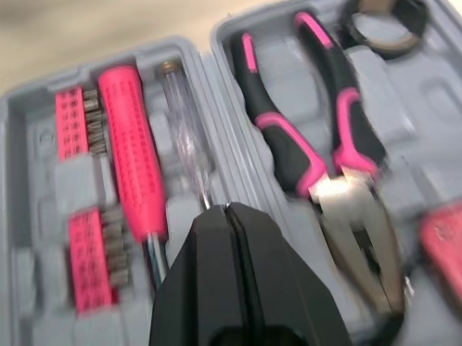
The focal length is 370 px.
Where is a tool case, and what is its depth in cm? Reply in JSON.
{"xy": [425, 96], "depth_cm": 17.5}
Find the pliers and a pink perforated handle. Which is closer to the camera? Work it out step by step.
Pliers: pixel (352, 217), depth: about 15.3 cm
Pink perforated handle: pixel (140, 186), depth: about 17.4 cm
Compare the depths: 15.3 < 17.4
Answer: pliers
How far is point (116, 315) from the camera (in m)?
0.153
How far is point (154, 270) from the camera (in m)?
0.160
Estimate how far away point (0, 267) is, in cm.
16.8
